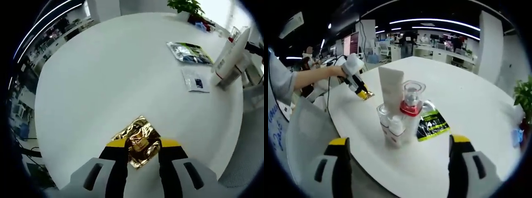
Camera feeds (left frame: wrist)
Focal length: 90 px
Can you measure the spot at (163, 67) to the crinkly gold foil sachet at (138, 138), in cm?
15.6

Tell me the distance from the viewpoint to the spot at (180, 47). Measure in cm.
22.3

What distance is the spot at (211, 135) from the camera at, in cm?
11.7

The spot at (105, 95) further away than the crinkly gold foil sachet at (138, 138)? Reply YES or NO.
YES.

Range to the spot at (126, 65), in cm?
19.2

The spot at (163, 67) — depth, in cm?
18.5

